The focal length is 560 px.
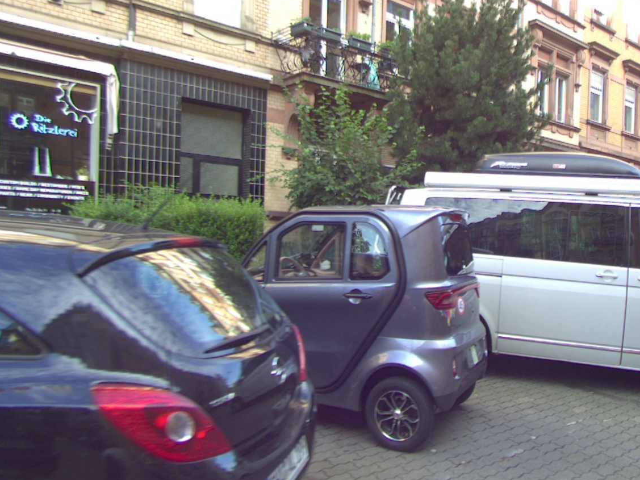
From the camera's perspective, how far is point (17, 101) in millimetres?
14618

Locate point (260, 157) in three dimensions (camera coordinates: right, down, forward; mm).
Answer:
(-1231, -1691, 12358)

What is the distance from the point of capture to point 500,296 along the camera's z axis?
552 cm

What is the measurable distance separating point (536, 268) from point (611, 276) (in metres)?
0.70

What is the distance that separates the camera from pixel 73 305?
2954 millimetres

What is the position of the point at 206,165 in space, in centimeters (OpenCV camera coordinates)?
(-228, -147, 1199)

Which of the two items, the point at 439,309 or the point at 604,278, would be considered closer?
the point at 439,309

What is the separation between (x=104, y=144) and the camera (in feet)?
35.4

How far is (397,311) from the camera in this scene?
151 inches

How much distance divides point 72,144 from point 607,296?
14.2m

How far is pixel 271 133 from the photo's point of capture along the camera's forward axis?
12554 millimetres

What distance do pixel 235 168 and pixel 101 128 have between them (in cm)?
272

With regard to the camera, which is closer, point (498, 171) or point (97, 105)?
point (498, 171)

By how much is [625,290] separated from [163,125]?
29.0ft

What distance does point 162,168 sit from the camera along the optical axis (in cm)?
1124

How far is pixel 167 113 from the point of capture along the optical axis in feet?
36.8

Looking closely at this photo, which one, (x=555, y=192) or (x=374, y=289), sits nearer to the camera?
(x=374, y=289)

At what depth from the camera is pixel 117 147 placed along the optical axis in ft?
35.7

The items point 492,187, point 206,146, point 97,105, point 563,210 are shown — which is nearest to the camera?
point 563,210

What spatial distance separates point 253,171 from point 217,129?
1.09m

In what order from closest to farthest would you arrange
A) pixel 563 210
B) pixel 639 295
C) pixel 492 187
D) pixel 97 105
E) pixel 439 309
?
pixel 439 309 → pixel 639 295 → pixel 563 210 → pixel 492 187 → pixel 97 105

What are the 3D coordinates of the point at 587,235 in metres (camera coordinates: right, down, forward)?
(2.62, -0.04, 5.26)

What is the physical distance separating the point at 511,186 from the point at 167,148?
746cm
